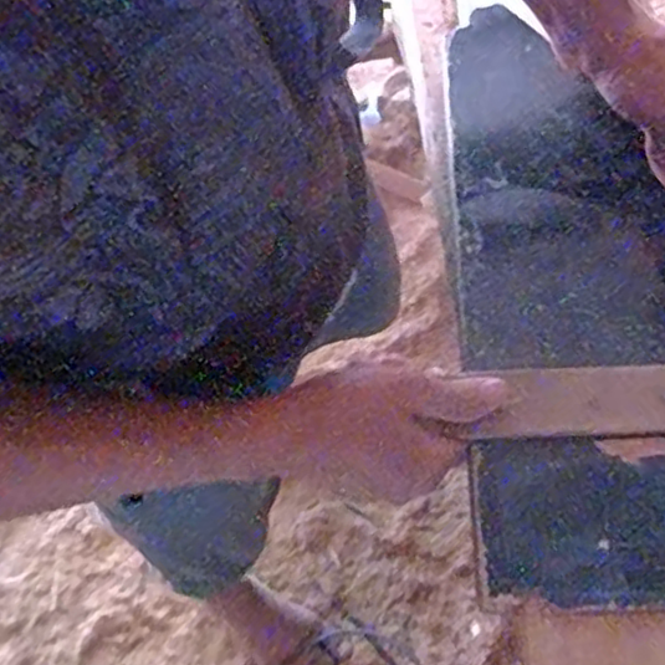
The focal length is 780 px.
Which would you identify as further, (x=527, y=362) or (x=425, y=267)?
(x=425, y=267)

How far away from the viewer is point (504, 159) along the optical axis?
0.54 meters

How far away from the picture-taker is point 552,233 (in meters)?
0.52

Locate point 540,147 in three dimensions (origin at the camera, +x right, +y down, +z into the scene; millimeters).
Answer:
(147, -131, 538)

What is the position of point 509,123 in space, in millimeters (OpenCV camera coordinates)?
(127, -150, 546)

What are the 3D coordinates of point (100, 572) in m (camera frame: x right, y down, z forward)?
(-0.344, 0.356, 1.197)

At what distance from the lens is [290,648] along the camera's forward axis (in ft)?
3.73

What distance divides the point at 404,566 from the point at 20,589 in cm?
57.0

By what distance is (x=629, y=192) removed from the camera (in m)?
0.52

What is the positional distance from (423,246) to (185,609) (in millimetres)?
669

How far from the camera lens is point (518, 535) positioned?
1.463 ft

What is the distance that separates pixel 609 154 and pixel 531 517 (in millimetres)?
254

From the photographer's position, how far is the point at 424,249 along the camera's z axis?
1.28 m

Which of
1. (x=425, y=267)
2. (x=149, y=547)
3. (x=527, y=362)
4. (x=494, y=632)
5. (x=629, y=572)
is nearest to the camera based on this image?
(x=629, y=572)

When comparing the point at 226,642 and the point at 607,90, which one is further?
the point at 226,642

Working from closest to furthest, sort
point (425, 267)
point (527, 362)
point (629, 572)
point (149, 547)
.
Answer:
1. point (629, 572)
2. point (527, 362)
3. point (149, 547)
4. point (425, 267)

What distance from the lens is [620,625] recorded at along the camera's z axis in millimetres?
426

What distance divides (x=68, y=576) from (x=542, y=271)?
3.137ft

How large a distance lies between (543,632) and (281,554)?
80.7 cm

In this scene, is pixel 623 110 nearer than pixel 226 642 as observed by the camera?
Yes

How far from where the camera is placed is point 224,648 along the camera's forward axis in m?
1.15

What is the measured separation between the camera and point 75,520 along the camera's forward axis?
48.20 inches
